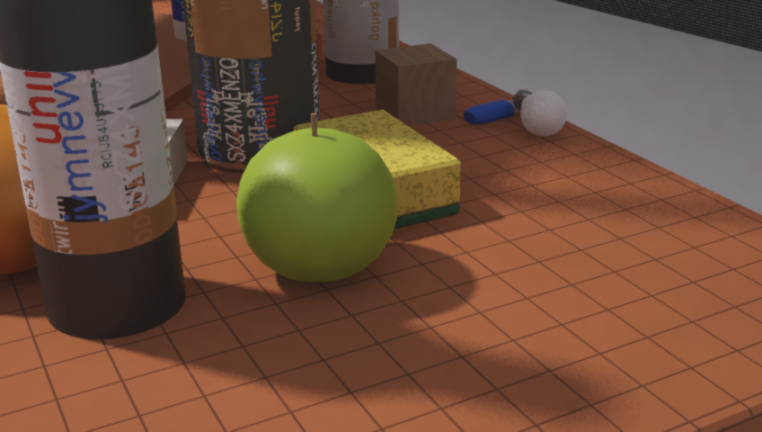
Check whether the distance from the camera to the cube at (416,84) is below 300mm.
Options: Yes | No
No
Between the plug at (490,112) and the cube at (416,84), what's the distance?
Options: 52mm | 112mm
52mm
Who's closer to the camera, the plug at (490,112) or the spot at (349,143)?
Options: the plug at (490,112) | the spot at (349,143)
the spot at (349,143)
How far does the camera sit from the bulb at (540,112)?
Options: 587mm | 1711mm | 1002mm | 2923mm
587mm
